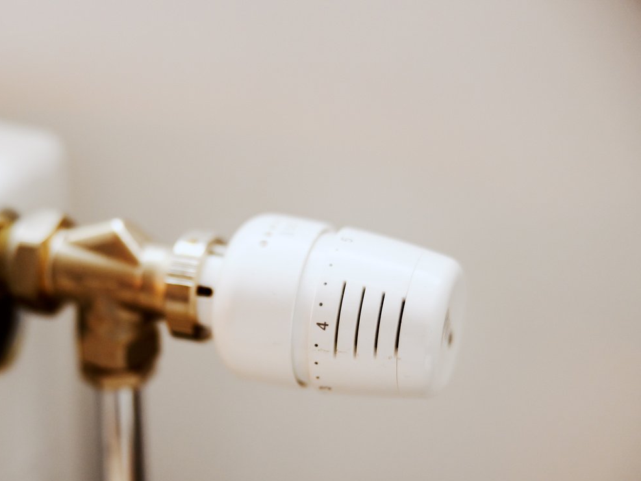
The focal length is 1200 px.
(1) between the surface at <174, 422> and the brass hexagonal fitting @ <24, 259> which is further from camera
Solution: The surface at <174, 422>
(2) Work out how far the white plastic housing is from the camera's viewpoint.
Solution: Approx. 33.8 cm
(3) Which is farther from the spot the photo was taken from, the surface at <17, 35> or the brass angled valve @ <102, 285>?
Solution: The surface at <17, 35>
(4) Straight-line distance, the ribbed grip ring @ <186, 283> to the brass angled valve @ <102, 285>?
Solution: Approx. 3.1 cm
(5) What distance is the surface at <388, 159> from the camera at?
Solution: Approx. 41.0 cm
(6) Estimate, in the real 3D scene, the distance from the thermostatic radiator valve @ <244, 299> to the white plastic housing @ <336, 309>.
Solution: Approx. 2.7 cm
